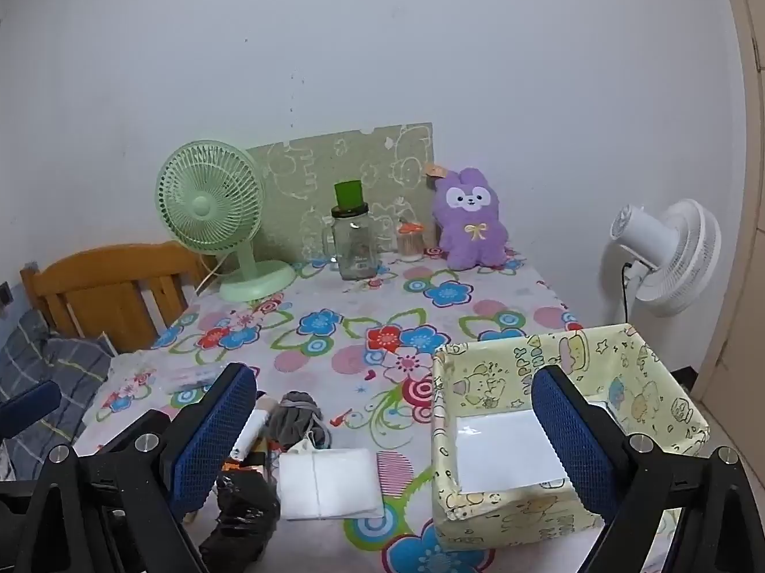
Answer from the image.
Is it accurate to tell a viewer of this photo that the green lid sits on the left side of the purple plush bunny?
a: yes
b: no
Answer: a: yes
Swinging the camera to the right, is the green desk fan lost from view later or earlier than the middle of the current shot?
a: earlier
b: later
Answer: a: earlier
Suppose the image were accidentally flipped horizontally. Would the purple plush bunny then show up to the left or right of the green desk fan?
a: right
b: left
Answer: b: left
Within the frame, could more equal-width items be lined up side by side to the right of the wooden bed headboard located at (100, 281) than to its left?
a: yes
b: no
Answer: a: yes
